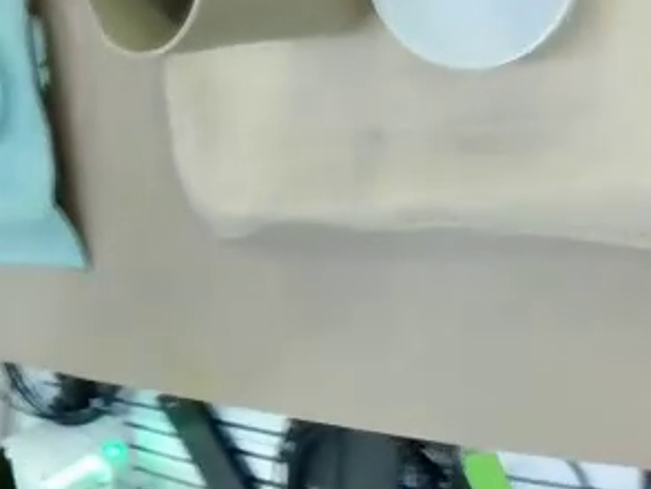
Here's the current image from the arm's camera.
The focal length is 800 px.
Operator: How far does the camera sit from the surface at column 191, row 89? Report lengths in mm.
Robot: 539
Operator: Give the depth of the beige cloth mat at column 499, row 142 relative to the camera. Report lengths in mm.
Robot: 431
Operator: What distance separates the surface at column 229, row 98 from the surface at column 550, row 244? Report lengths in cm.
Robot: 23.6
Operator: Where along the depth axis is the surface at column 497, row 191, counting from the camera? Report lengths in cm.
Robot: 42.4
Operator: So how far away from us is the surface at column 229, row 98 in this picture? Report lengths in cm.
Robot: 53.7
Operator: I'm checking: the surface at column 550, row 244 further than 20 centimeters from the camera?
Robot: Yes.
